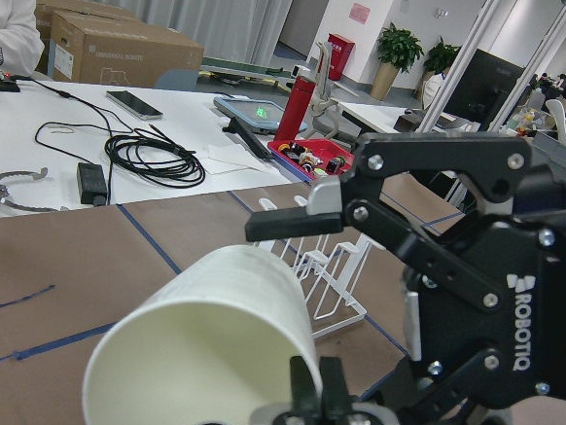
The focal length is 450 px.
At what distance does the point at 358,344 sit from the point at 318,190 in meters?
0.550

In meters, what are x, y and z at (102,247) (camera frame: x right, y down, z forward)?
(-0.259, 0.050, 0.649)

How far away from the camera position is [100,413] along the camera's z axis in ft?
0.538

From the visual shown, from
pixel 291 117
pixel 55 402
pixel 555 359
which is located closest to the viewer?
pixel 555 359

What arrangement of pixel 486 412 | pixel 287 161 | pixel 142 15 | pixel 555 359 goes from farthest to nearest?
1. pixel 142 15
2. pixel 287 161
3. pixel 486 412
4. pixel 555 359

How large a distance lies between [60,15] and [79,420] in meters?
2.878

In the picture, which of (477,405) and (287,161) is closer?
(477,405)

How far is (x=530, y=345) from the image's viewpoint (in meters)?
0.171

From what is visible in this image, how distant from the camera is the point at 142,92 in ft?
4.578

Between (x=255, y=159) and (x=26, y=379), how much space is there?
2.964 feet

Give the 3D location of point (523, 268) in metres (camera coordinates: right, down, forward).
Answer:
(0.090, 0.021, 0.167)

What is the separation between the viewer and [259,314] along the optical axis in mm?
146

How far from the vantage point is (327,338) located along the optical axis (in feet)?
2.143

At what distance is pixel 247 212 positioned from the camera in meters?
0.878

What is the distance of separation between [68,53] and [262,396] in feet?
9.834

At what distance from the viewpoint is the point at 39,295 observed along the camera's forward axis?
54.0 cm

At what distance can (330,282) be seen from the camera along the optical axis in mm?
761

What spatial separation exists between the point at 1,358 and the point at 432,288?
0.463 metres

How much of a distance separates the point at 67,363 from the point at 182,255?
0.817 feet

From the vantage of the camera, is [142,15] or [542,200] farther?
[142,15]

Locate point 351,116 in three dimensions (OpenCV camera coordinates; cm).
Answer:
(33.2, -46.6, 219.4)

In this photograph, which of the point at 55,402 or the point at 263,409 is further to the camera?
the point at 55,402

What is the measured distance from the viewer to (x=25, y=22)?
4.664 feet
